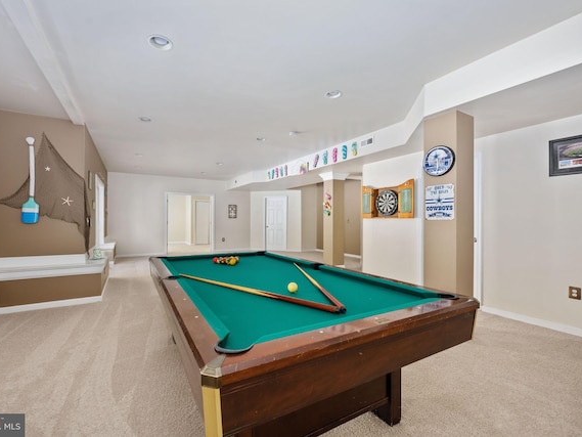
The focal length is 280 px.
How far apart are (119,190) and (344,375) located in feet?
26.0

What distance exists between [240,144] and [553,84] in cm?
366

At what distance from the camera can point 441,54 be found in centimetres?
210

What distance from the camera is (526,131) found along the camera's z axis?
3027 millimetres

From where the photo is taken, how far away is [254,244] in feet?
29.7

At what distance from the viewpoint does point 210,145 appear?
4582 mm

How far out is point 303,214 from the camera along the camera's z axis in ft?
28.5

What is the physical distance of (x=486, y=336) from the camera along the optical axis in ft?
8.78

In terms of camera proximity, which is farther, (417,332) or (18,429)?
(18,429)

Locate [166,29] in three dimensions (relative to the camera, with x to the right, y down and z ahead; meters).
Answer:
(-0.80, -1.20, 1.77)

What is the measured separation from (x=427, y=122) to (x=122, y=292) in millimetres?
4375

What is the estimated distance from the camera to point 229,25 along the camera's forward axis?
5.73 feet

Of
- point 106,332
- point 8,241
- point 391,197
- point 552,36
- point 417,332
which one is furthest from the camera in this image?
point 391,197

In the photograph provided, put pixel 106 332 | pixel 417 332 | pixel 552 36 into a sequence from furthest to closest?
1. pixel 106 332
2. pixel 552 36
3. pixel 417 332

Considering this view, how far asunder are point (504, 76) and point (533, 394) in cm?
211

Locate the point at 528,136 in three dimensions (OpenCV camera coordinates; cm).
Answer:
(245, -85, 302)

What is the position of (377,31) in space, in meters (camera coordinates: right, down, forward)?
(0.55, -1.20, 1.83)

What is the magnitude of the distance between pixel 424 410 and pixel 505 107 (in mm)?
2424

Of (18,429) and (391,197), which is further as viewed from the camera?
(391,197)

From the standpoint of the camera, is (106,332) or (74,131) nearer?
(106,332)

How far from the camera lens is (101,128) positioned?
3.70 metres

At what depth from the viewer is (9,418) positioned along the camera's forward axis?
148 cm

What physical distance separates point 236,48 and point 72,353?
2655 millimetres
